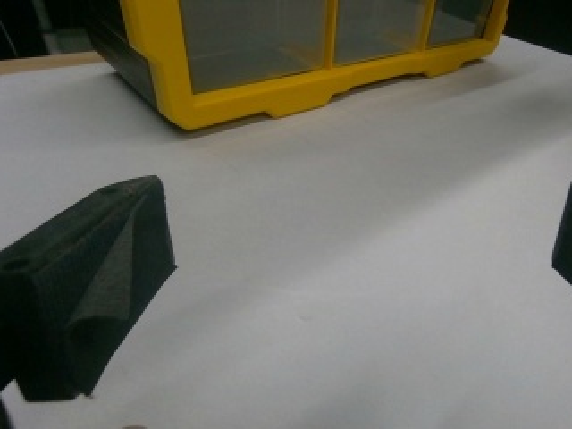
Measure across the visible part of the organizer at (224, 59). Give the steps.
Actual size ≈ 32.9 cm
Edges: (113, 65), (460, 65)
Size in the image = 460 - 113 = 347 px
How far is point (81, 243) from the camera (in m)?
0.060
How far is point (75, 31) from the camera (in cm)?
122.4
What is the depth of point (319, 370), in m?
0.141
